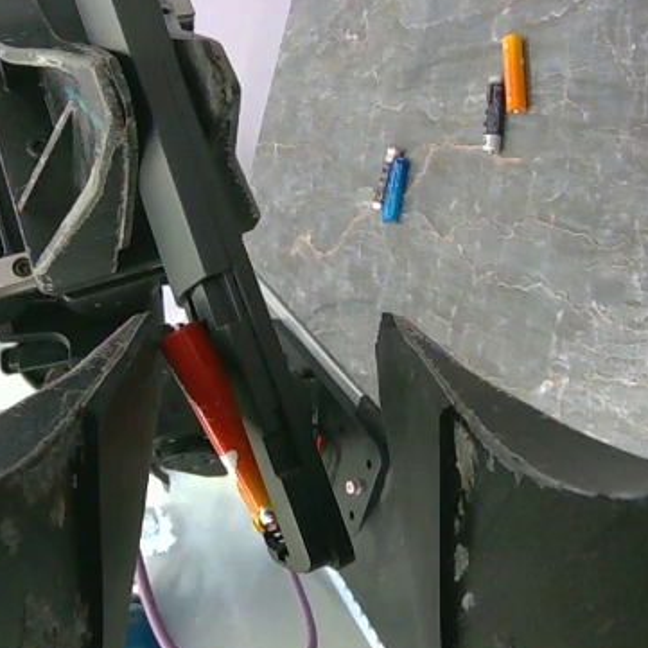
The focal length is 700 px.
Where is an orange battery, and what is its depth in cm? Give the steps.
Location: (510, 45)
Edges: (512, 34), (517, 111)
Size in pixels = √((517 - 512)² + (111 - 34)²) = 77 px
Physical size ≈ 4.3 cm
Depth = focal length · physical size / size in pixels = 700 · 4.3 / 77 = 39.1 cm
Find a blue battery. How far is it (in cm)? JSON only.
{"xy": [399, 171], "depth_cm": 46.1}
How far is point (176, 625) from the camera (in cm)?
73.9
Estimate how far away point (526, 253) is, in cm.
36.2
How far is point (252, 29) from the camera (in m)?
0.713
